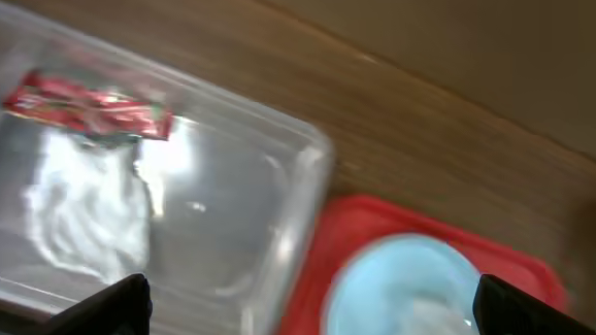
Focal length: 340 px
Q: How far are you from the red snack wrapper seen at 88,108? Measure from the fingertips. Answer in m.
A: Around 0.318 metres.
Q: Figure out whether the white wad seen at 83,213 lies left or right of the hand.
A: Left.
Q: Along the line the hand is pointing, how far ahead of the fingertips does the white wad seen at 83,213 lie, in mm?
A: Around 182 millimetres.
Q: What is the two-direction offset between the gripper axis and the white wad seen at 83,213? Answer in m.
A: 0.210 metres left and 0.093 metres down.
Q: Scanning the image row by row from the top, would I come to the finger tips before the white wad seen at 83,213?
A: No.
